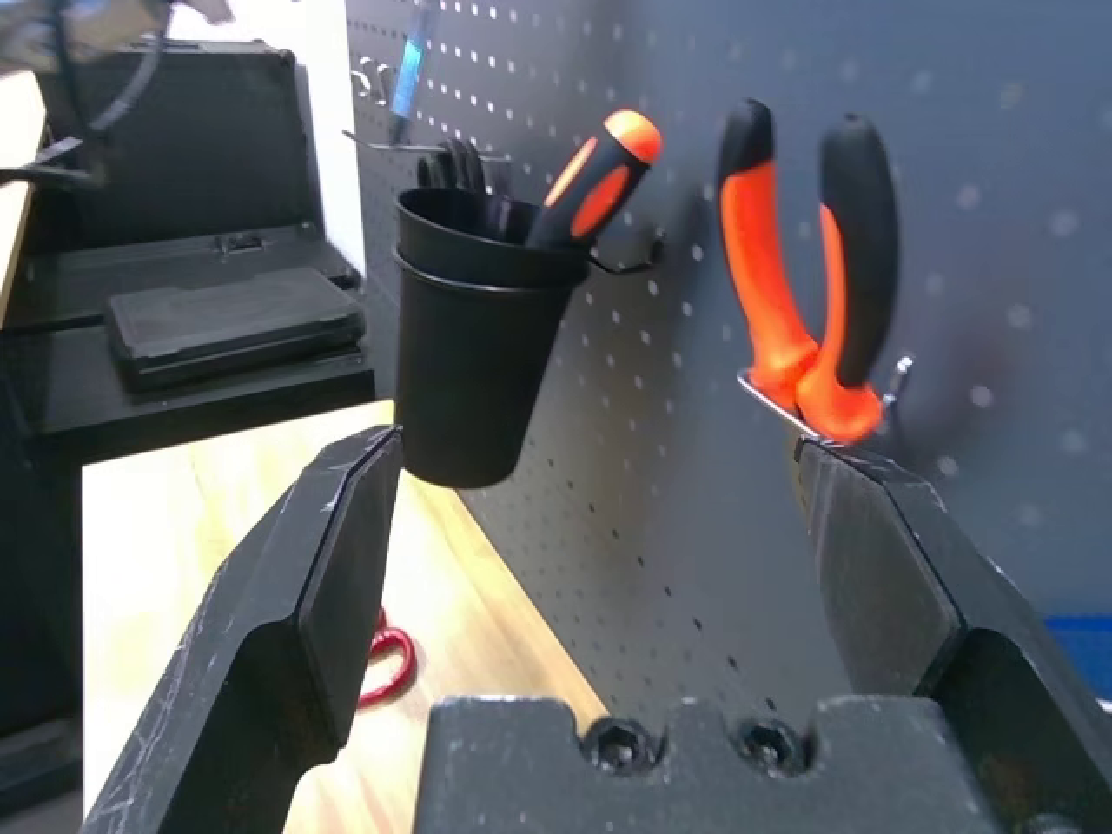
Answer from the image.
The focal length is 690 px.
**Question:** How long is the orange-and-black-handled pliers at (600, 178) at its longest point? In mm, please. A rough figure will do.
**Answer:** 58 mm

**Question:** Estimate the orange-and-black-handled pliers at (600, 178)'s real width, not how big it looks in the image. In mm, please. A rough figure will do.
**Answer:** 25 mm

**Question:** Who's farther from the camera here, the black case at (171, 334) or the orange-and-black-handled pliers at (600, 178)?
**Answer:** the black case

